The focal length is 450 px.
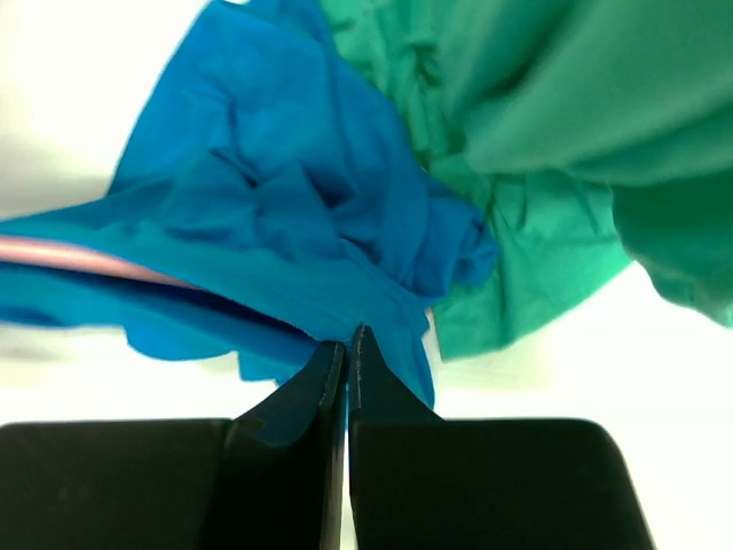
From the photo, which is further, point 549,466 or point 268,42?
point 268,42

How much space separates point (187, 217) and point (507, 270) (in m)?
0.210

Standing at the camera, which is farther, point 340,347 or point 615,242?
point 615,242

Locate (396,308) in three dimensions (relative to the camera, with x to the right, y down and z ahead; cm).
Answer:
(1.6, 1.8, 26.1)

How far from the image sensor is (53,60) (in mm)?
415

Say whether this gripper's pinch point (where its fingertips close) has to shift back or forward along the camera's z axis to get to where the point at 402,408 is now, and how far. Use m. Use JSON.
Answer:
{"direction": "back", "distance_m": 0.068}

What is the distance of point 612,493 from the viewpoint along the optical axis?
30 millimetres

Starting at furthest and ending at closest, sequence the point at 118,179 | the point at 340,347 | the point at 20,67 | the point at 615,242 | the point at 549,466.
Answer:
the point at 20,67 > the point at 118,179 > the point at 615,242 > the point at 340,347 > the point at 549,466

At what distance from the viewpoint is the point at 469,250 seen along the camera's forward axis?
0.272 metres

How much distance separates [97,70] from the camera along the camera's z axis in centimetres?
40.2

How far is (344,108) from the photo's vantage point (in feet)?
0.954

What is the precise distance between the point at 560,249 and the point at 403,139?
0.121 meters

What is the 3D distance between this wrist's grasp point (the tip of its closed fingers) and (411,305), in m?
0.129

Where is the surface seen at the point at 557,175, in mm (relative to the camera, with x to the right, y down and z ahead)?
(114, -62, 274)

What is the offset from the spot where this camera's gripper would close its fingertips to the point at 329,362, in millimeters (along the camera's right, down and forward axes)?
(-4, 1, -41)

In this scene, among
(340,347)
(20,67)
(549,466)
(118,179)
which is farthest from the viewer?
(20,67)

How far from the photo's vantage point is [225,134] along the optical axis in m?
0.325

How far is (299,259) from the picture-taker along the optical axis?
0.867 ft

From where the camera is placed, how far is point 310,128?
11.93 inches

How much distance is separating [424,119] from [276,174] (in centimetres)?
10.6

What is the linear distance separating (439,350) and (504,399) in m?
0.053

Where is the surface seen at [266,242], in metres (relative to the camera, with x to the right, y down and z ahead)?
(-0.062, -0.022, 0.272)

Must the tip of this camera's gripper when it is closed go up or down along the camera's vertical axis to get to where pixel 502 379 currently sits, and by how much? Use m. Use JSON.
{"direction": "down", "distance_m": 0.048}

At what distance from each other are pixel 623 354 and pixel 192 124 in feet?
1.127

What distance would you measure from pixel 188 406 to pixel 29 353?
16.5cm

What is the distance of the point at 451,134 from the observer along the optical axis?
300 millimetres

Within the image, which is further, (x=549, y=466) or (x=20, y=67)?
(x=20, y=67)
